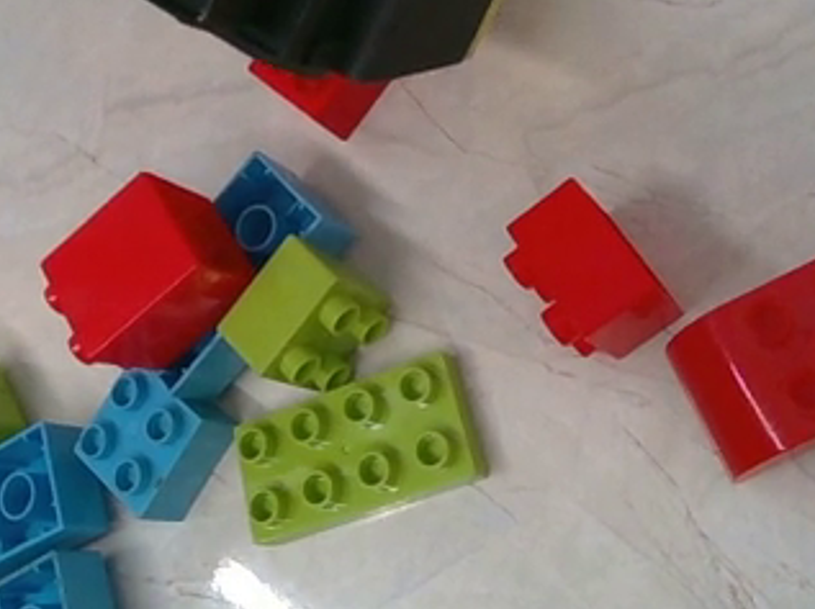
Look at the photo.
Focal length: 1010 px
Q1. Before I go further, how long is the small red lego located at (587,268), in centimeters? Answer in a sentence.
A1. Taking its longest dimension, the small red lego located at (587,268) measures about 4.0 cm.

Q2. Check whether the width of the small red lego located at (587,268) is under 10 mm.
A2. no

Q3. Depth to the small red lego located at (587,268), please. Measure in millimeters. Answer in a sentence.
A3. The distance between the lens and the small red lego located at (587,268) is 218 mm.

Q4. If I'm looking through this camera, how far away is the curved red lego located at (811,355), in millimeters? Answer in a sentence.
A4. In camera coordinates, the curved red lego located at (811,355) has a depth of 203 mm.

